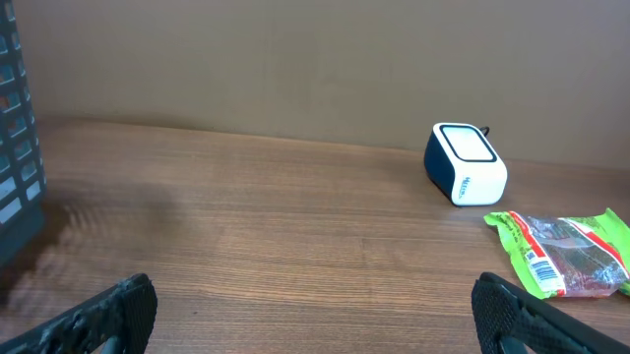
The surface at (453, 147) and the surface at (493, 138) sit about 0.22 m from each other.
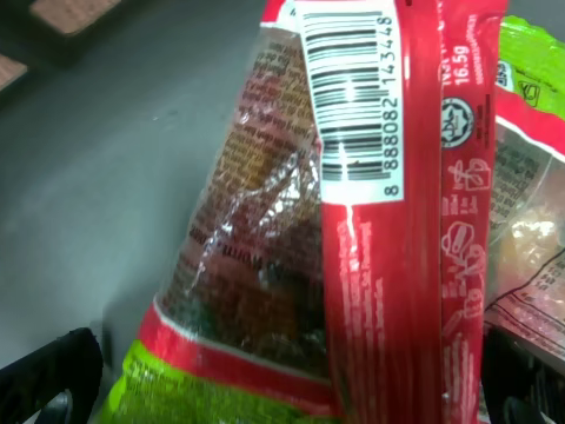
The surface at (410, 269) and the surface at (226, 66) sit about 0.07 m from each other.
